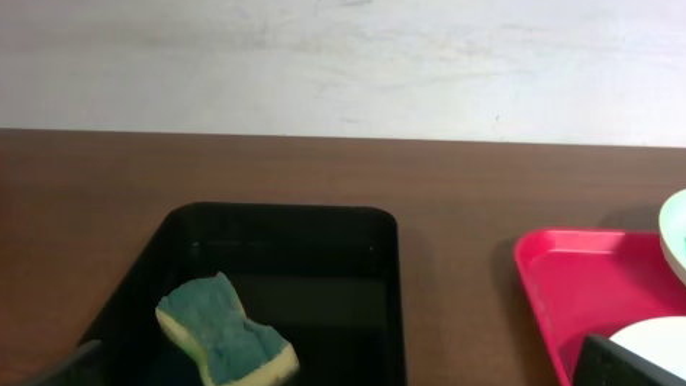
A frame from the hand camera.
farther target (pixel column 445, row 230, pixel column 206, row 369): pixel column 445, row 230
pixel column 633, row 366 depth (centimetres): 7.8
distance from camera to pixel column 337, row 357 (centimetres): 30.6
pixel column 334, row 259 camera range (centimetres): 39.4
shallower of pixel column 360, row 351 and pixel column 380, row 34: pixel column 360, row 351
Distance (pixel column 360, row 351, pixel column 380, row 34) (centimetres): 38.9
